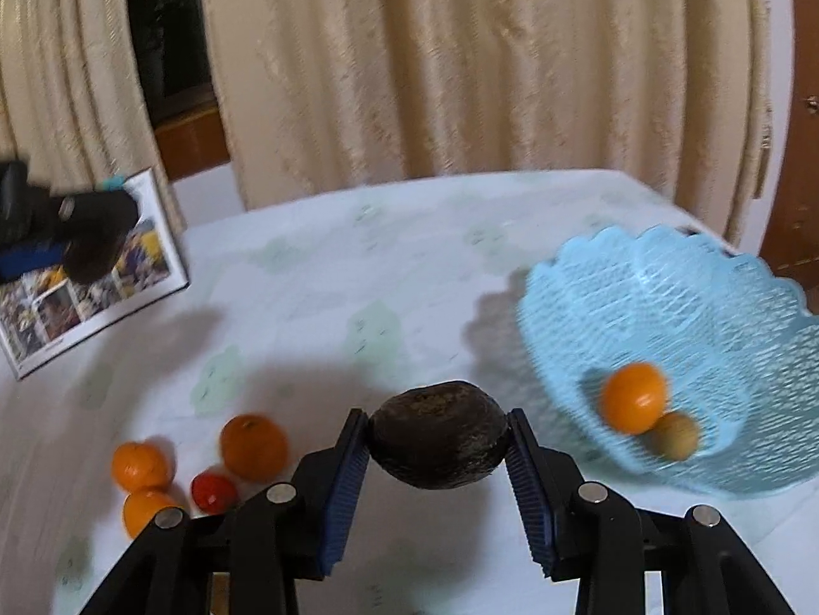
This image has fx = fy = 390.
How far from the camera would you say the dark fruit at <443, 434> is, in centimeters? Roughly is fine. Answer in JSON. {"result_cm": 10}
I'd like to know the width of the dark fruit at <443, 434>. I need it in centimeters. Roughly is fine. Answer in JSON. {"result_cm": 4}
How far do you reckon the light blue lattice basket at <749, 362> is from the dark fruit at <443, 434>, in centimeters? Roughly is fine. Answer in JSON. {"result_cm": 24}
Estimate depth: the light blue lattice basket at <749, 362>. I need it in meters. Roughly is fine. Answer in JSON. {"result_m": 0.20}
